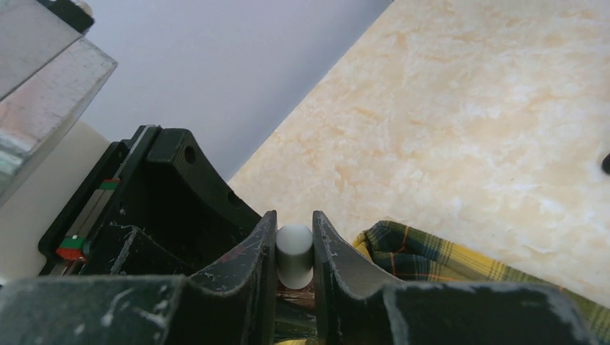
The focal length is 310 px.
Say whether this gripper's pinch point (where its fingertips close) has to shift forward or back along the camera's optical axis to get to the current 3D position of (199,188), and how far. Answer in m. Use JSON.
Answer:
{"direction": "back", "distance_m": 0.019}

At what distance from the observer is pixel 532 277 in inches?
10.15

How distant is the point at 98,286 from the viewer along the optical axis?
0.035 m

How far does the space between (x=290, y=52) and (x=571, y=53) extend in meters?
0.455

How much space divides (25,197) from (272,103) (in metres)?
0.599

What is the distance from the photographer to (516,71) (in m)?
0.426

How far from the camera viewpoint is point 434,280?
296mm

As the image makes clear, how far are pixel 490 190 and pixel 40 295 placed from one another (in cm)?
40.9

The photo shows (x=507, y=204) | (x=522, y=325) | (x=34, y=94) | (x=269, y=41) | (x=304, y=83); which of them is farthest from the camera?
(x=304, y=83)

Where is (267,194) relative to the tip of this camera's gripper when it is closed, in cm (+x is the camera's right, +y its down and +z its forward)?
(-6.1, 1.3, 38.7)

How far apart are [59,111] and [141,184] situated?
0.183 ft

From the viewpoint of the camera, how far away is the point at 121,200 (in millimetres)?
107

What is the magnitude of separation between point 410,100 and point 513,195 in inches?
8.41

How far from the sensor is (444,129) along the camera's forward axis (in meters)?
0.434

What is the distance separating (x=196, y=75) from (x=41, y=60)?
1.726 feet

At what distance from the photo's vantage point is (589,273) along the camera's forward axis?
0.281m

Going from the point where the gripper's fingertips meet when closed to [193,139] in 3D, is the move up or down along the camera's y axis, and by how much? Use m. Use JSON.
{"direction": "up", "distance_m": 0.035}

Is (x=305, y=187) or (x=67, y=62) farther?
(x=305, y=187)

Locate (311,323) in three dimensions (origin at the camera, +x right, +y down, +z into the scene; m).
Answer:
(0.003, 0.071, 0.148)

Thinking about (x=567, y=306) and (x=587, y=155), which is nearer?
(x=567, y=306)

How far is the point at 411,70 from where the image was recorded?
52.5 centimetres

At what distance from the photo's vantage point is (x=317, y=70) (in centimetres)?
69.4

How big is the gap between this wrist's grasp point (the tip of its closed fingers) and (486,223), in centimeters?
28.7

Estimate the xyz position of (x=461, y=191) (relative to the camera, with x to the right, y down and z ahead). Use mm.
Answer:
(190, 20, 377)

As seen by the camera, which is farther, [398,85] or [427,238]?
[398,85]

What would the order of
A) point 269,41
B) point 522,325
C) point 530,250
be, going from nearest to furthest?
point 522,325 < point 530,250 < point 269,41

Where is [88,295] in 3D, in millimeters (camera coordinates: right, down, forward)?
(-24, 13, 34)
